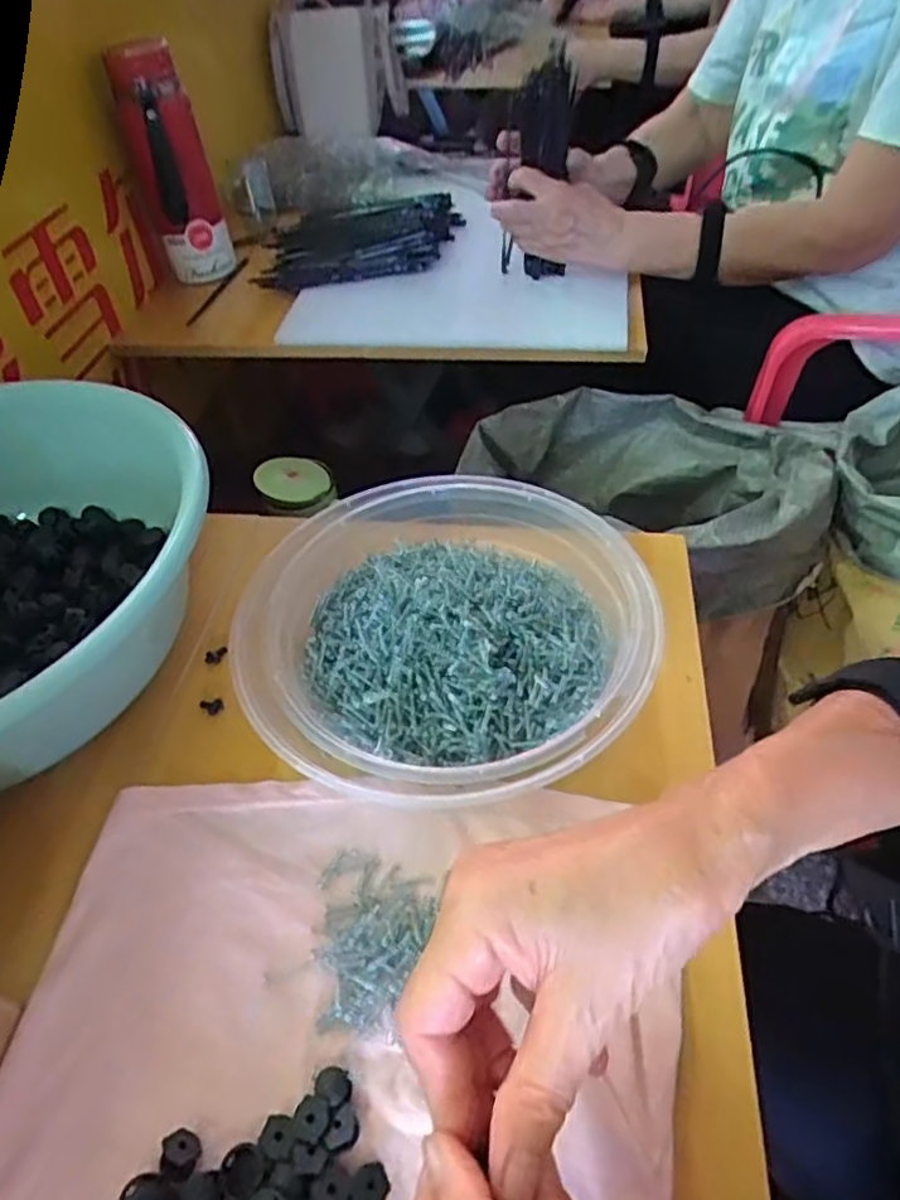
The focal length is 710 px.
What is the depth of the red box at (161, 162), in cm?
81.0
